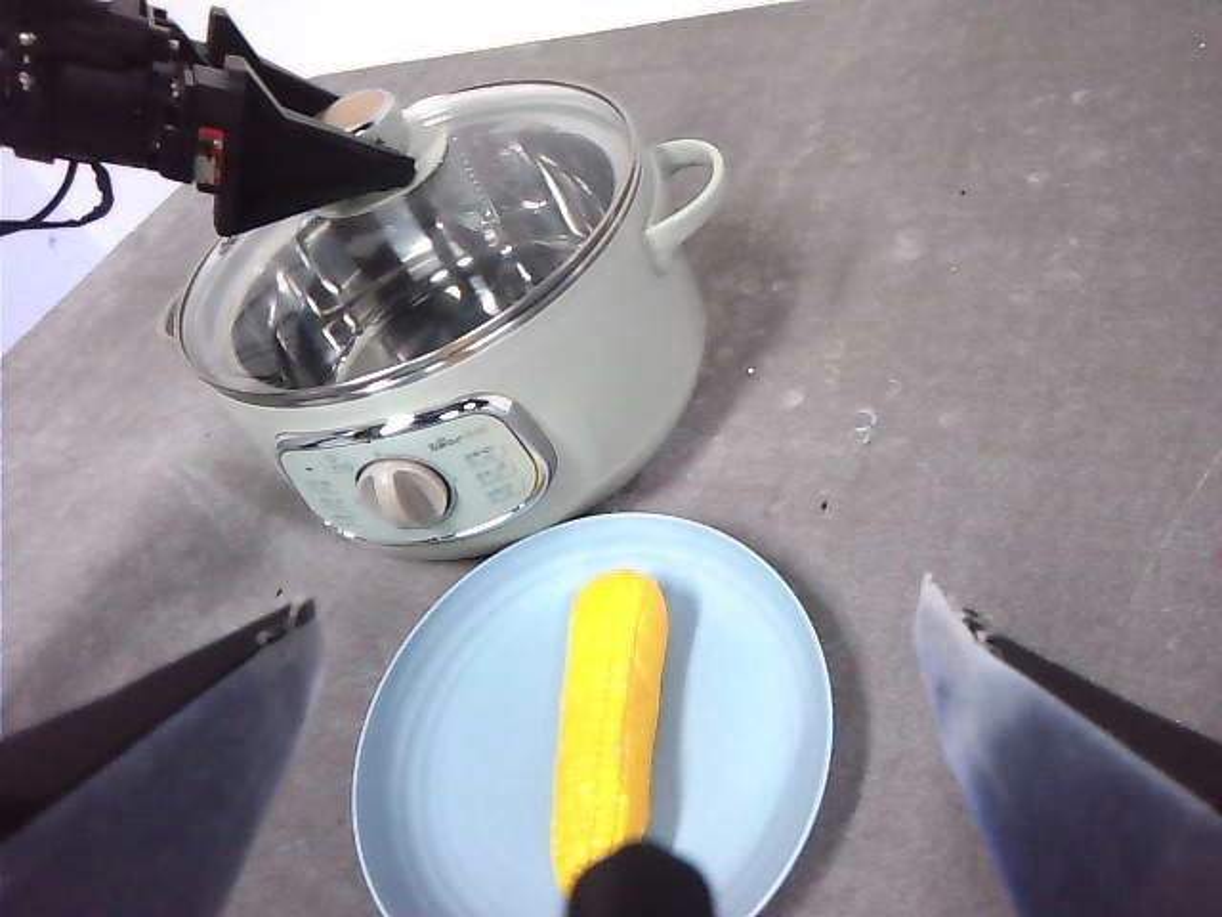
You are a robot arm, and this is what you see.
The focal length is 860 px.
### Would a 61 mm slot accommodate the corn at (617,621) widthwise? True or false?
True

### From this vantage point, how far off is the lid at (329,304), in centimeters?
~49.6 cm

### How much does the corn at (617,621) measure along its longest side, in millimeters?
~114 mm

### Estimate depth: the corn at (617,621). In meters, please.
~0.354 m

